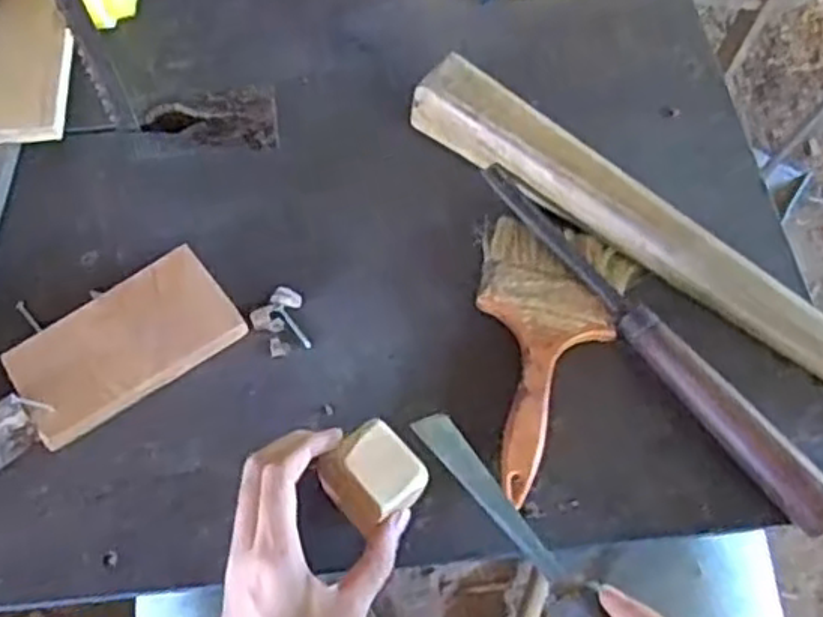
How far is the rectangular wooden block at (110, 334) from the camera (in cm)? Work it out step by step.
Edges: (19, 396), (214, 277)
Real span ≈ 14.0 cm
Span in the image = √((214 − 19)² + (396 − 277)²) = 228 px
Focal length ≈ 870 px
Distance = focal length × real span ÷ span in the image = 870 × 14.0 ÷ 228 = 53.4 cm
